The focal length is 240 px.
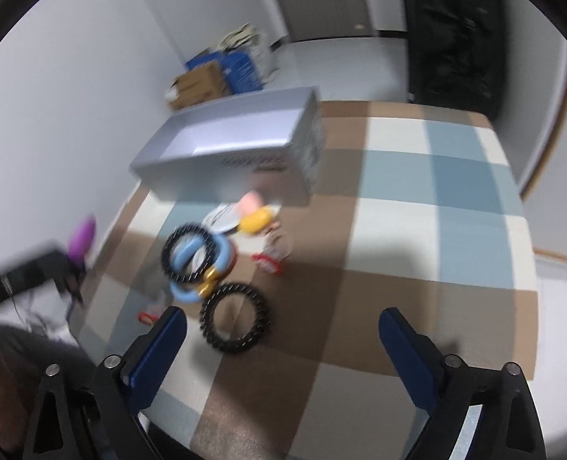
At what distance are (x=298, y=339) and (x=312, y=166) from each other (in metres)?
0.135

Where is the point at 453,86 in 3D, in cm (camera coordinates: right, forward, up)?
(29.1, 29.1, 25.1)

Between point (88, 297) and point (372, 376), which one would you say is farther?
point (88, 297)

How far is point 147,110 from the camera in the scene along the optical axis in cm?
94.0

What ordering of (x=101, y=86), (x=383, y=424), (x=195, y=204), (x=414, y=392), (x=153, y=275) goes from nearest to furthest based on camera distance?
(x=414, y=392) → (x=383, y=424) → (x=153, y=275) → (x=195, y=204) → (x=101, y=86)

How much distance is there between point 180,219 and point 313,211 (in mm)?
138

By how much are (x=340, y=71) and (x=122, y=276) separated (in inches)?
61.11

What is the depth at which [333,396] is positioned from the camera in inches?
4.50

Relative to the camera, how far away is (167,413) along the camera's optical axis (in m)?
0.127

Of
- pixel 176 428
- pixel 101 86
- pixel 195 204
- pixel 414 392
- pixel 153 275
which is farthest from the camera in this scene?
pixel 101 86

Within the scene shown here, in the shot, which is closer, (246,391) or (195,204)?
(246,391)

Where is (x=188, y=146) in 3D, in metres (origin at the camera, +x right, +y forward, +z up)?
(-0.126, 0.293, 0.112)

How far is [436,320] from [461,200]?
3.88 inches

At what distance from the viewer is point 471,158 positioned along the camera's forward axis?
0.174 m

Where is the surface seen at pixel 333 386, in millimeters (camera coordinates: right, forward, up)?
(29, 118, -90)

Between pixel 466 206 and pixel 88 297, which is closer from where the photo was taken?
pixel 466 206

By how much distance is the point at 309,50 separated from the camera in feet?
5.448

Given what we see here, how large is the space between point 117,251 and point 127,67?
1.066m

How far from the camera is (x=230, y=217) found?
20.6 cm

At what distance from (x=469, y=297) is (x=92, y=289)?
0.367 metres

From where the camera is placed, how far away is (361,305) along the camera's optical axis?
14.1 cm

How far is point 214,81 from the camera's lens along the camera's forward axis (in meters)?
0.927

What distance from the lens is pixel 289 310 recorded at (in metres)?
0.153
